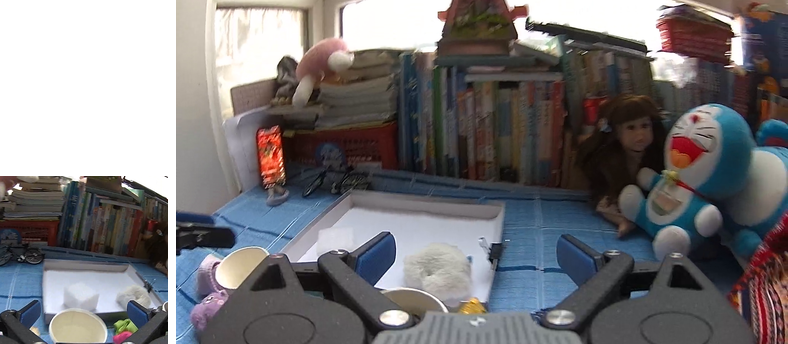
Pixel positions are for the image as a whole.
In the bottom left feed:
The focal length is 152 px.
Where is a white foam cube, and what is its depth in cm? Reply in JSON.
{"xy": [81, 297], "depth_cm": 30.8}
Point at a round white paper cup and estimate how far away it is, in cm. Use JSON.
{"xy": [78, 328], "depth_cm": 21.3}
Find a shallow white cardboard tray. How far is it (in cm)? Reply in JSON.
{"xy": [86, 265], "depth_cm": 49.1}
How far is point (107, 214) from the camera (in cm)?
61.2
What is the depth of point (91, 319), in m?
0.21
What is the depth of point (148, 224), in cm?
64.9
